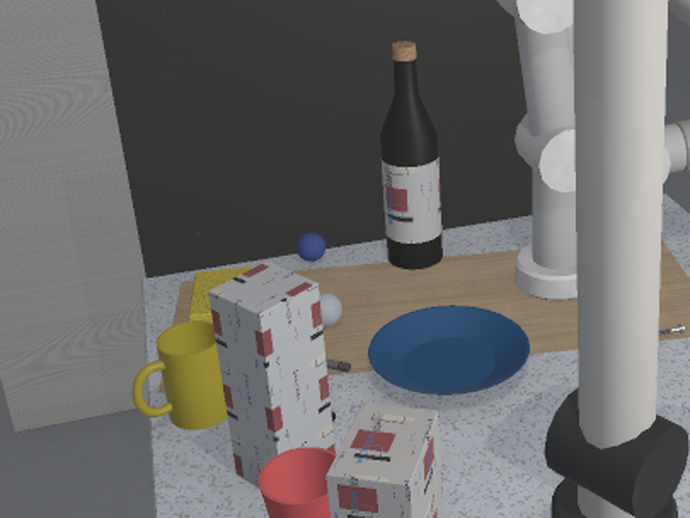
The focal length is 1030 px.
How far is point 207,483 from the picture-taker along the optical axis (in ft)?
3.436

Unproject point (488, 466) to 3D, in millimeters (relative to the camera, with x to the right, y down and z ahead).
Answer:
(142, 206, 1026)

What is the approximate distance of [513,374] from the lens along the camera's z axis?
1115mm

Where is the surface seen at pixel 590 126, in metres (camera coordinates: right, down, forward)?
(0.173, -0.093, 0.711)

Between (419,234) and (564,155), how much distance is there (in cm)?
24.7

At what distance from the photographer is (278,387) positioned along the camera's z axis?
95.3 cm

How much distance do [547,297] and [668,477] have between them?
1.456 ft

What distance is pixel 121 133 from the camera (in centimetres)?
167.5

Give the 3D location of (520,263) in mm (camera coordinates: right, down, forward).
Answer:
(225, 6, 1309)

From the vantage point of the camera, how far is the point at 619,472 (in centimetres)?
83.4

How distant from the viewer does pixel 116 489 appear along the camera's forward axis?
2416 millimetres

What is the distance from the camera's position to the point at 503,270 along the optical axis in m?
1.369

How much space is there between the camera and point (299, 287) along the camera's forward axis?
3.102 ft

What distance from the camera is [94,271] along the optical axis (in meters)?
2.488

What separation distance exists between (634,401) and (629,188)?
0.194 meters
